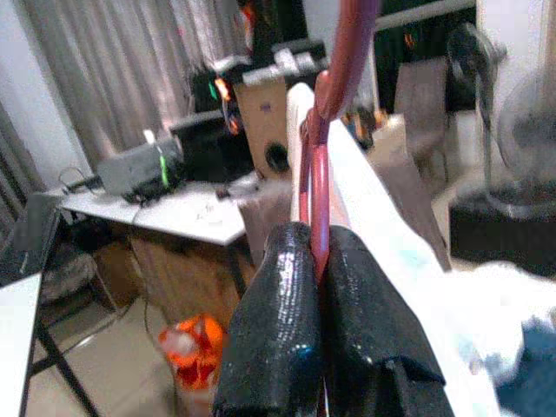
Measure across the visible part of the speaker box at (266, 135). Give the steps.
Actual span: about 32.6 cm
Opposite edges: (259, 84), (273, 178)
Span in the image = sqrt((273 - 259)^2 + (178 - 84)^2) = 95 px
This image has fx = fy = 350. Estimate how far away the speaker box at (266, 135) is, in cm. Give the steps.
Distance from the camera = focal length * actual span / span in the image = 350 * 32.6 / 95 = 120.1 cm
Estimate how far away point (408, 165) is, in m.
0.710
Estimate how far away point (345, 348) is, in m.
0.060
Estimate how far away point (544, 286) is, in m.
0.528
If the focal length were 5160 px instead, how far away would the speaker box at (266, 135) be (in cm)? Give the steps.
Distance from the camera = focal length * actual span / span in the image = 5160 * 32.6 / 95 = 1770.7 cm
